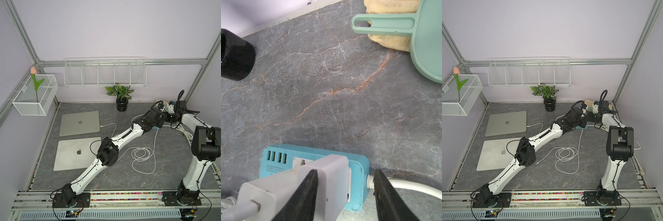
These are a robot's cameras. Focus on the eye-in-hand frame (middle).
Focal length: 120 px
Which is closer to the gripper's jaws: the laptop charger at pixel column 331, row 168, or the blue power strip at pixel column 312, row 151?
A. the laptop charger
B. the blue power strip
=> A
